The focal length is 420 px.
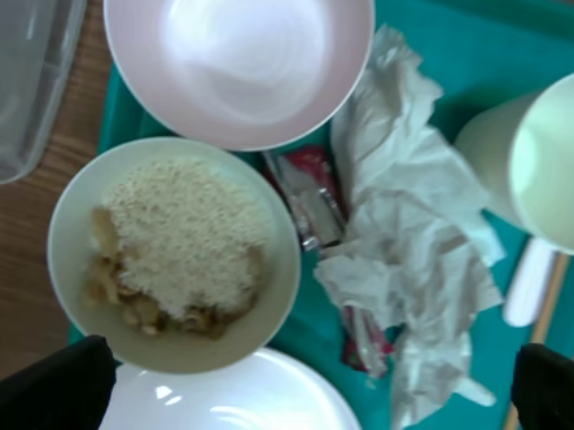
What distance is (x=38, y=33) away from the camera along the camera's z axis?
233mm

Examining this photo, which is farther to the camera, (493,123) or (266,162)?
(266,162)

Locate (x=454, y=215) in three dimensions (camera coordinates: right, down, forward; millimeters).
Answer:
(77, 0, 190)

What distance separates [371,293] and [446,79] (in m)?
0.136

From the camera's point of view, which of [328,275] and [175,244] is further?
[175,244]

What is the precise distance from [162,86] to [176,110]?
0.049 feet

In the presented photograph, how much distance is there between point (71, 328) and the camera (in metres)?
0.255

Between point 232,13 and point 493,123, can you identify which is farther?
point 232,13

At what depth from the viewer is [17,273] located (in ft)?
0.845

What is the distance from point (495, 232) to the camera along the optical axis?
25.3cm

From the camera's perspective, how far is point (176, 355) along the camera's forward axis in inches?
8.83

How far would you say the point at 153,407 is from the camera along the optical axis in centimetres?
27.0

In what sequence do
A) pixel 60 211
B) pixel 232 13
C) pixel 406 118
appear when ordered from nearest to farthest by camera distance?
pixel 406 118, pixel 60 211, pixel 232 13

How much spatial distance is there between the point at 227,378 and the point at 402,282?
13.9 centimetres

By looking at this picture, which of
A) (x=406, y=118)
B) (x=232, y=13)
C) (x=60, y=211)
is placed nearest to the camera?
(x=406, y=118)

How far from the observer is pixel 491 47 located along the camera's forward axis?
23.6 cm

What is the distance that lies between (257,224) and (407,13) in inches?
5.78

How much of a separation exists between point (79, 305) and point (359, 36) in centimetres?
19.0

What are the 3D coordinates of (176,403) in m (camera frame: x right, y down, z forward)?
(-0.069, 0.119, 0.270)

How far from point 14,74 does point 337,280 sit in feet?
0.679

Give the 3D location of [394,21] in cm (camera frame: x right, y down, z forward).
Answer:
(6.1, -11.0, 23.3)

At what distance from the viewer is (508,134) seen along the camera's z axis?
0.549 ft

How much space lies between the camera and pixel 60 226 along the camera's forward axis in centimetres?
20.6
